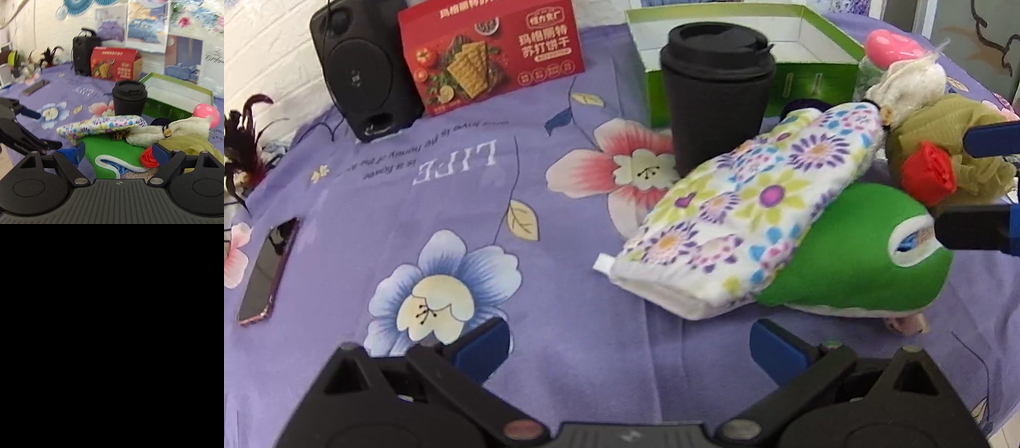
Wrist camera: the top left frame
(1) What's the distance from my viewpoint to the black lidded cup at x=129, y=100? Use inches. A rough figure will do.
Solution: 11in
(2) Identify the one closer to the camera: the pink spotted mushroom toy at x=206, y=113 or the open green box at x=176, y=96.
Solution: the pink spotted mushroom toy
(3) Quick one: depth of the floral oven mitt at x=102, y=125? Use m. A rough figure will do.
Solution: 0.21m
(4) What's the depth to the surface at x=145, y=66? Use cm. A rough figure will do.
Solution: 62cm
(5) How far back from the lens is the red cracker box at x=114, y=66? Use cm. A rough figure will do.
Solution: 56cm
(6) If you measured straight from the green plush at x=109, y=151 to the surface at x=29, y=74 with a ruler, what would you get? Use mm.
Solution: 794mm
